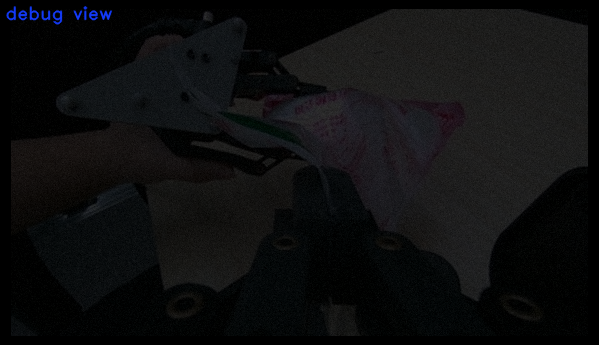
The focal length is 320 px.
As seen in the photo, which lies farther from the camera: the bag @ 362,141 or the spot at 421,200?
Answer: the spot at 421,200
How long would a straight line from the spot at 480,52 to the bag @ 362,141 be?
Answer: about 358mm
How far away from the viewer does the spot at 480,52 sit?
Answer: about 426mm
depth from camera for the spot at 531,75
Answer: about 375mm
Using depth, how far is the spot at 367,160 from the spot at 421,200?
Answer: about 147mm
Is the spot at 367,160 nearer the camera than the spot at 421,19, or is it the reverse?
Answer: the spot at 367,160
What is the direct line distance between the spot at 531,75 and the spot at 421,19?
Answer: about 212mm
